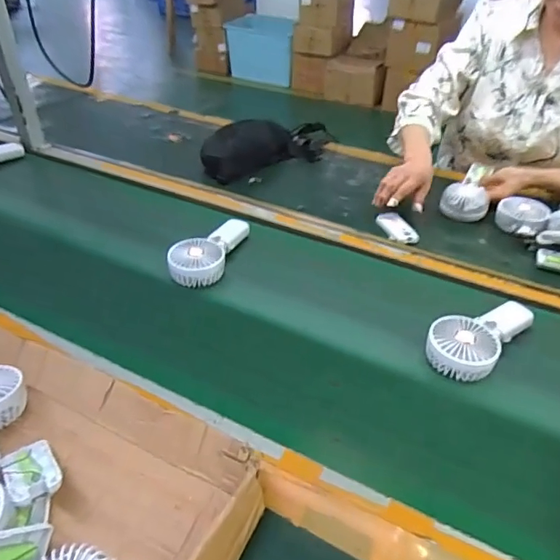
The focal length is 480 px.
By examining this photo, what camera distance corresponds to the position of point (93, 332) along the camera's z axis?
2.098 ft

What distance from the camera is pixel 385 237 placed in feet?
2.83

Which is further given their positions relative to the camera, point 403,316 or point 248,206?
point 248,206

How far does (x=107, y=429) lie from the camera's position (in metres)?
0.54

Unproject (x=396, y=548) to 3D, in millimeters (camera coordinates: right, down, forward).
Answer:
(109, 252, 449)

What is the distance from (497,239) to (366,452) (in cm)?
52.9

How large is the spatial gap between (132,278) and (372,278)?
0.38 meters

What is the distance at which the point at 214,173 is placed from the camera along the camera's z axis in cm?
101.0

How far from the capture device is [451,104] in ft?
3.45

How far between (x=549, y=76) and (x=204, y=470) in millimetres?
988

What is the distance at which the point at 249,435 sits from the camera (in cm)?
54.2

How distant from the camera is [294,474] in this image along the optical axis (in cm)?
50.6

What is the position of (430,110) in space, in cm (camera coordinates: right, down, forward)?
(31.8, -35.8, 100.8)

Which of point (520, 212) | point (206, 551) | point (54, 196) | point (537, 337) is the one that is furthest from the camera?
point (54, 196)

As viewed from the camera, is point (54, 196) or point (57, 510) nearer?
point (57, 510)

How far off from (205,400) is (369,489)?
21.9cm

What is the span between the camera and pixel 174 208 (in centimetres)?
93.1

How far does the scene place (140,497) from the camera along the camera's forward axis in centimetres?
48.9

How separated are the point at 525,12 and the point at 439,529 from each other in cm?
97.2

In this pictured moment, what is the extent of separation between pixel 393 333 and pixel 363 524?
272 mm

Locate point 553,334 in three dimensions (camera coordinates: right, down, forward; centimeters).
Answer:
(38.0, 7.5, 66.0)

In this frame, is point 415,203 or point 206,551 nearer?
point 206,551

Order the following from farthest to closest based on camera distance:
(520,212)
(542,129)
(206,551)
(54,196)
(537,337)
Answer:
(54,196), (542,129), (520,212), (537,337), (206,551)
